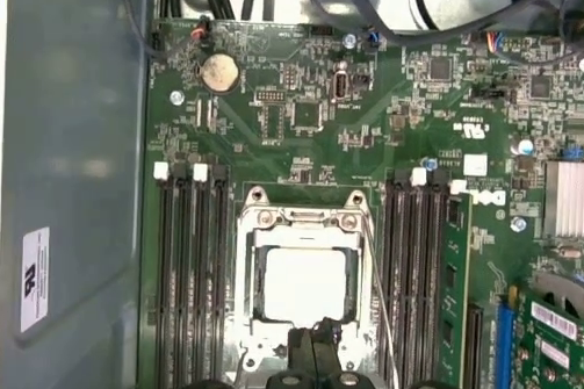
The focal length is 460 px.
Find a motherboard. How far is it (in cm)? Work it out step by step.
Pixel: (446, 200)
Edge pixels: (393, 382), (410, 51)
Apparent span = √((410 − 393)² + (382 − 51)²) = 331 px
Real span ≈ 18.7 cm
Depth = focal length × real span / apparent span = 460 × 18.7 / 331 = 26.0 cm
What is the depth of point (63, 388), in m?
0.171
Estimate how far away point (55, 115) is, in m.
0.153
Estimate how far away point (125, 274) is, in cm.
23.8
